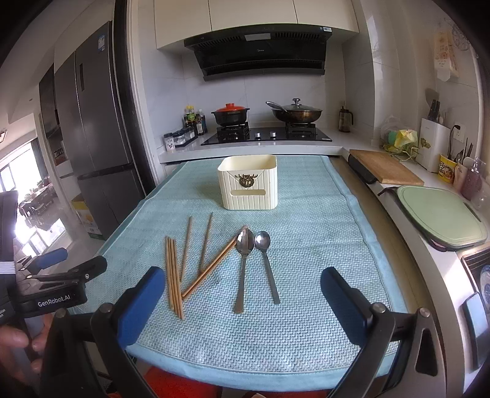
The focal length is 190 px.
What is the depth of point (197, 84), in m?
1.237
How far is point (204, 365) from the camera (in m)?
0.218
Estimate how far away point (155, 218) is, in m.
0.573
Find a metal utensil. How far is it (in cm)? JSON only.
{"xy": [245, 242], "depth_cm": 42.0}
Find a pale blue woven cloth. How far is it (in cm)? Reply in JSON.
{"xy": [290, 346], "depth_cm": 23.1}
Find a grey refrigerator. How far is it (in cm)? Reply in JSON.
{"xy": [94, 133], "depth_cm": 92.0}
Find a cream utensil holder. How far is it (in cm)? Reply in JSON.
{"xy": [249, 177], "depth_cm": 48.8}
